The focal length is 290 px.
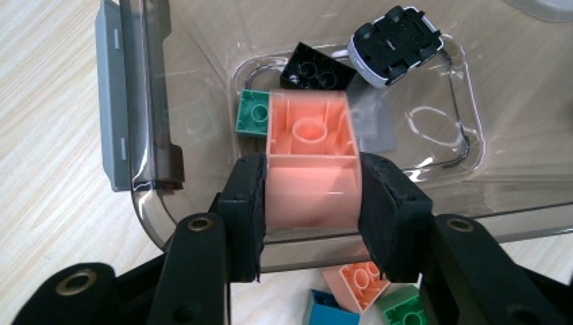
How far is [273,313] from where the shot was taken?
0.729 feet

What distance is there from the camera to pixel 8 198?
0.773 feet

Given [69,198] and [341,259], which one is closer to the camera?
[341,259]

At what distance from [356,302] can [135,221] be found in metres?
0.176

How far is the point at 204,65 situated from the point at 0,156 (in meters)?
0.198

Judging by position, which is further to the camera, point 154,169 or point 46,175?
point 46,175

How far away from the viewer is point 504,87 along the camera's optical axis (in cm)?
24.1

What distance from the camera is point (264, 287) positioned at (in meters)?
0.225

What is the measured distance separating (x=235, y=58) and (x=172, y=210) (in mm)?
171

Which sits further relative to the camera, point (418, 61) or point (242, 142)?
point (242, 142)

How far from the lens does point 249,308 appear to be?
0.223 m

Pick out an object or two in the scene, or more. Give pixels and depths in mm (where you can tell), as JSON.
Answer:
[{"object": "toy car", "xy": [397, 45], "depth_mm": 198}, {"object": "green brick", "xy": [253, 111], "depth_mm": 217}, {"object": "clear bin", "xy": [145, 102]}, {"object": "black brick", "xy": [318, 69], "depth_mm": 217}]

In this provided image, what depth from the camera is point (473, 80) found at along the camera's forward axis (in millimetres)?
242

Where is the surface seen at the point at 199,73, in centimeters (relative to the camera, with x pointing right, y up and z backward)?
(-5.2, 5.4, -17.6)

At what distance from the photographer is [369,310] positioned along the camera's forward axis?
8.70 inches

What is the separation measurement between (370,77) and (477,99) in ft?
0.362

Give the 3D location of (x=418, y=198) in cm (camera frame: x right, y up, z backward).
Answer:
(3.3, -0.9, -7.3)

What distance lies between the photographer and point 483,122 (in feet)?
0.780
